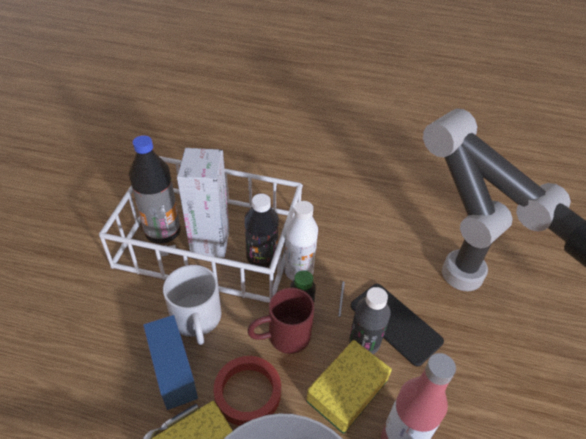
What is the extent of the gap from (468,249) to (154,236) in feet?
1.85

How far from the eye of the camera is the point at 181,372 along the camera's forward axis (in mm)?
727

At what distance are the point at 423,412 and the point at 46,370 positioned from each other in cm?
56.5

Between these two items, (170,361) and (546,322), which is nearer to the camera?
(170,361)

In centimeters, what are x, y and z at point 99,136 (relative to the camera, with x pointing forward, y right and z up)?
(117.5, -44.8, 19.2)

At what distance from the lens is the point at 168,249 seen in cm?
83.8

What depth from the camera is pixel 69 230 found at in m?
0.98

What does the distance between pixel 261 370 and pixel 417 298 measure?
30.8cm

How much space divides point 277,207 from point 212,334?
0.31 meters

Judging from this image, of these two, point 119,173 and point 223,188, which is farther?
point 119,173

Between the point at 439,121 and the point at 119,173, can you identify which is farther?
the point at 119,173

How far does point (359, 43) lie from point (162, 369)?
3.760 ft

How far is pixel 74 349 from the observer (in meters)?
0.81

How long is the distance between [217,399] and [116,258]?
13.42 inches

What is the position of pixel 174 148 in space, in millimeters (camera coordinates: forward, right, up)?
(1156, -269, 163)

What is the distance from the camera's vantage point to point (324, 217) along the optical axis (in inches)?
40.39

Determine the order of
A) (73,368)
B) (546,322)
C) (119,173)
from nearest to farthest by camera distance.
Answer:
(73,368), (546,322), (119,173)

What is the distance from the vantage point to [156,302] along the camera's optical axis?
87.5 centimetres

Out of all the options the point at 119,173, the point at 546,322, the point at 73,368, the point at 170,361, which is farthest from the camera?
the point at 119,173

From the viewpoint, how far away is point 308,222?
820mm

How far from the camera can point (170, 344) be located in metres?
0.76

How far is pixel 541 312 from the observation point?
890 mm

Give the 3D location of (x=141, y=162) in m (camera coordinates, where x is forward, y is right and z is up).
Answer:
(0.839, -0.251, 0.094)
